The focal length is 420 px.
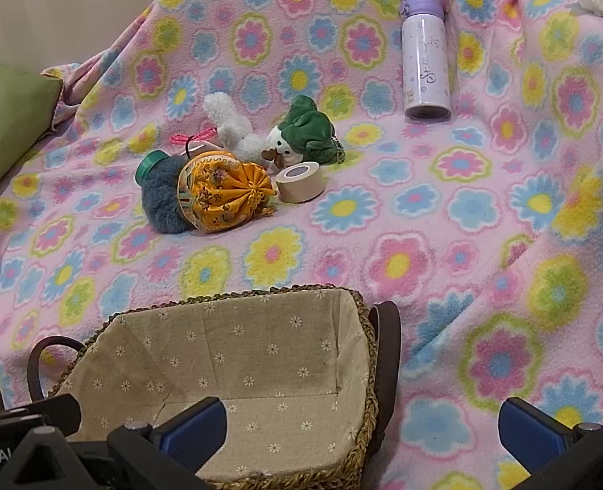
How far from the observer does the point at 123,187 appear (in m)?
0.599

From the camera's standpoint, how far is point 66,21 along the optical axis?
0.633 meters

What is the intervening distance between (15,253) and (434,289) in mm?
549

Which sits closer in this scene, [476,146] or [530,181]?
[530,181]

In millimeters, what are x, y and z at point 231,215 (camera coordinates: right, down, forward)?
(-69, -30, 413)

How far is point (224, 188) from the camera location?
0.406 m

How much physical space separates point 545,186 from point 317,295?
240 mm

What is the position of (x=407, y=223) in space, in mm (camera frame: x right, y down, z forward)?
(93, -20, 372)

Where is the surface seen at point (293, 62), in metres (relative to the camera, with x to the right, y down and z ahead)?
(-0.019, -0.270, 0.589)

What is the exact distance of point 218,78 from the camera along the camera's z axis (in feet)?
2.012

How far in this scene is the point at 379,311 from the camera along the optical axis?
0.251 meters

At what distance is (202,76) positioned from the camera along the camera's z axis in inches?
24.39

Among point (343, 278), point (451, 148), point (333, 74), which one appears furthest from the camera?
point (333, 74)

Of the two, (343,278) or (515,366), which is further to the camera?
(343,278)

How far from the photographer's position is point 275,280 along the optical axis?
36.4cm

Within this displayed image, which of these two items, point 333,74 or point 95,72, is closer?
point 333,74

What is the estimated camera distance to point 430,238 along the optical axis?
353mm

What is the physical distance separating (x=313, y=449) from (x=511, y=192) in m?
0.297

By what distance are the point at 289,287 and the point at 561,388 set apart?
0.239 metres

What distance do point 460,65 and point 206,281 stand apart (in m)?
0.442

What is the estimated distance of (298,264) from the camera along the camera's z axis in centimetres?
36.7

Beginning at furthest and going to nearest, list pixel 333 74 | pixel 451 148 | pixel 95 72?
1. pixel 95 72
2. pixel 333 74
3. pixel 451 148

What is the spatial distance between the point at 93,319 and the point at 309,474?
0.303 meters
